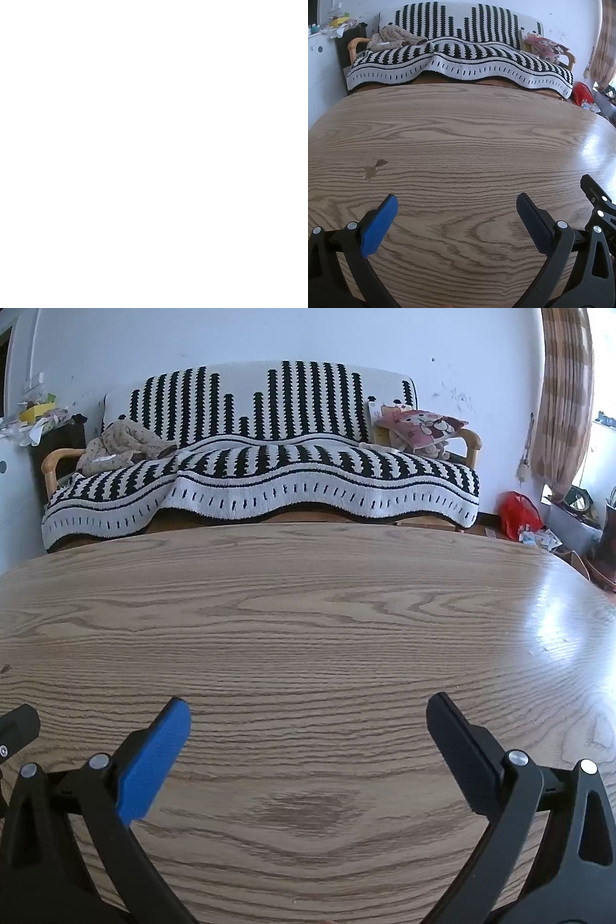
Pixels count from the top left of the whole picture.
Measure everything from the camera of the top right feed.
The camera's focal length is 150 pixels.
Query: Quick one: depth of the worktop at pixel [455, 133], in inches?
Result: 9.5 in
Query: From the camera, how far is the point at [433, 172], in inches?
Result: 7.4 in
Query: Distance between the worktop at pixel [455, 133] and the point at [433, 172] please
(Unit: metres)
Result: 0.084 m
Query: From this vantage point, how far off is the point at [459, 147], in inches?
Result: 8.7 in
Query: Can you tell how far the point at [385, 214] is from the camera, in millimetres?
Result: 82 mm
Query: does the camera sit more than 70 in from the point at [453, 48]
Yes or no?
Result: No
